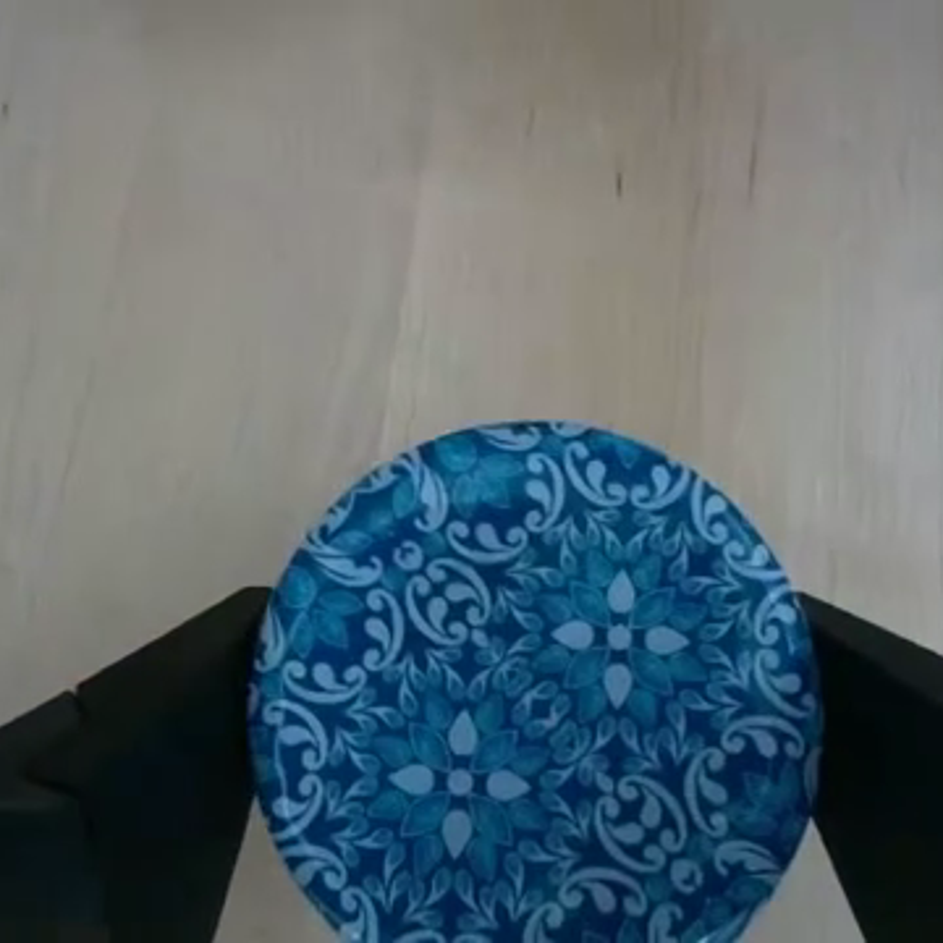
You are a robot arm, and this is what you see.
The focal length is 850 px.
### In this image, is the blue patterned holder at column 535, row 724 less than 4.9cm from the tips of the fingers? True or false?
True.

